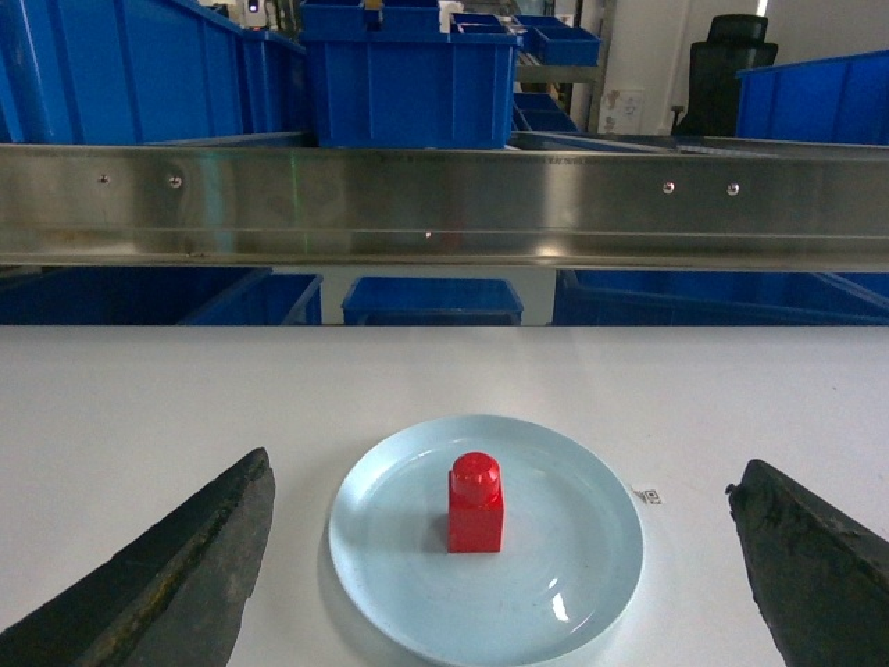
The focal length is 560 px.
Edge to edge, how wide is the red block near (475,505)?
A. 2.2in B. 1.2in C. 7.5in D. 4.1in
B
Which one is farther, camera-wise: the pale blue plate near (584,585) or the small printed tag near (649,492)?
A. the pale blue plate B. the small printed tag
B
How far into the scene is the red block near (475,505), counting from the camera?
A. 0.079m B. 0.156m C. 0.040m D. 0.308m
D
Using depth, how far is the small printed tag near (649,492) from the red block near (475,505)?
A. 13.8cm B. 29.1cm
A
